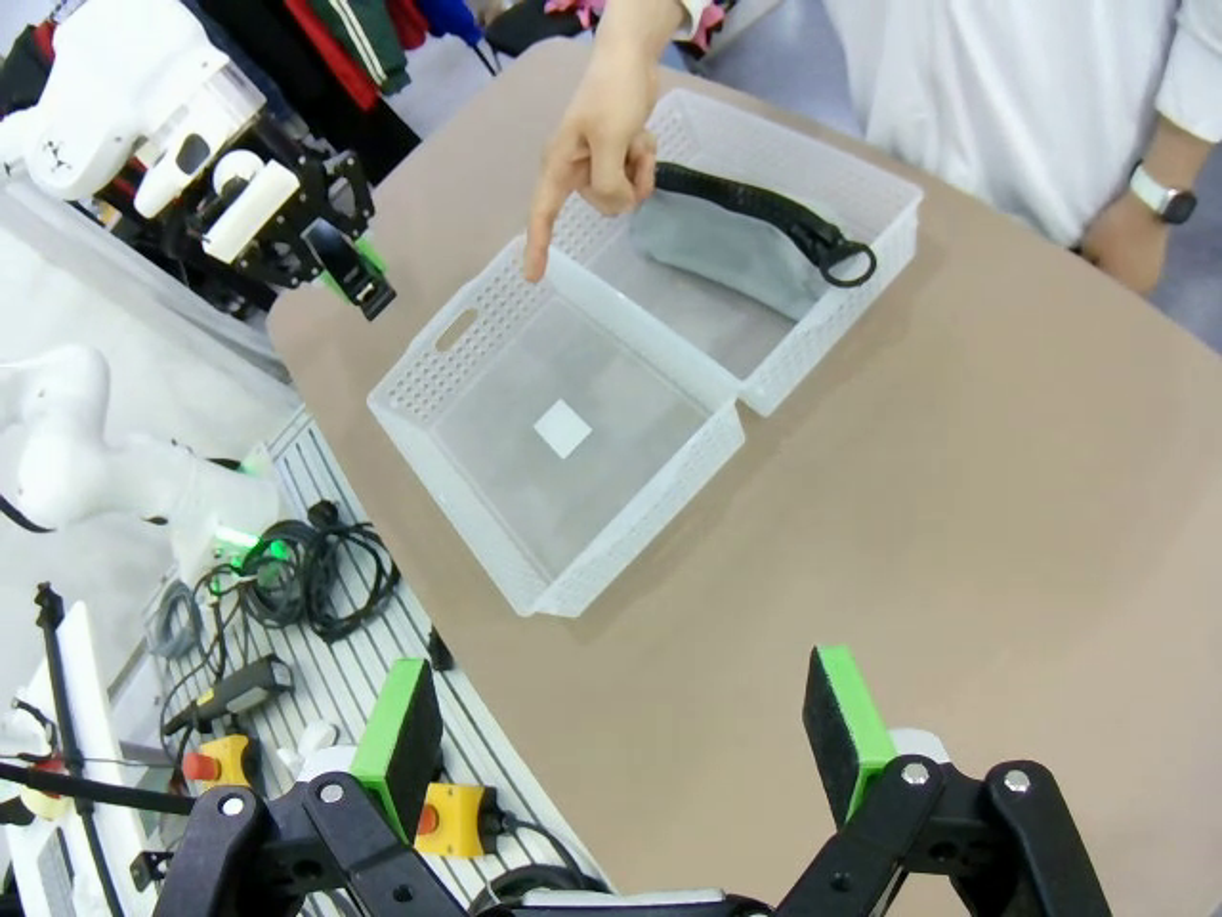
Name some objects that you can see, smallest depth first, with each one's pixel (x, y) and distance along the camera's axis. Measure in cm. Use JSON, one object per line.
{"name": "smartwatch", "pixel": [1173, 205], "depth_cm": 39.8}
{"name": "gray zipper pouch", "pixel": [758, 243], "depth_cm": 51.7}
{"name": "white plastic basket", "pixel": [757, 352], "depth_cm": 54.7}
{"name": "white square sticker", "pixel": [562, 428], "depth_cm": 60.0}
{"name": "white plastic basket", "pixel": [556, 425], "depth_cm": 60.4}

